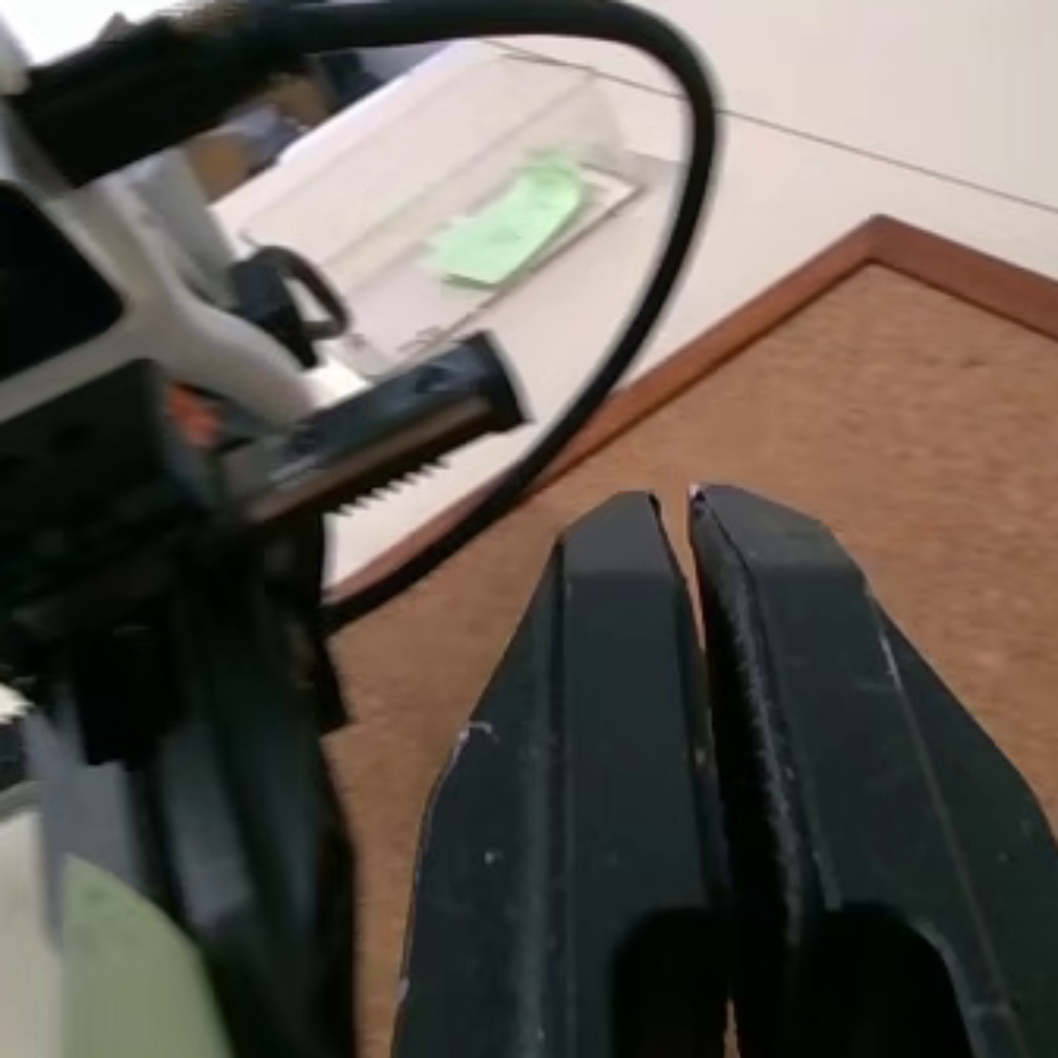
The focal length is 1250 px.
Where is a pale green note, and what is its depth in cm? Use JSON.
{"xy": [492, 244], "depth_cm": 52.1}
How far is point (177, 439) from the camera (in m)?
0.159
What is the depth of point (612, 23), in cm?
17.3
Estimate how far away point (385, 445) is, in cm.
17.4
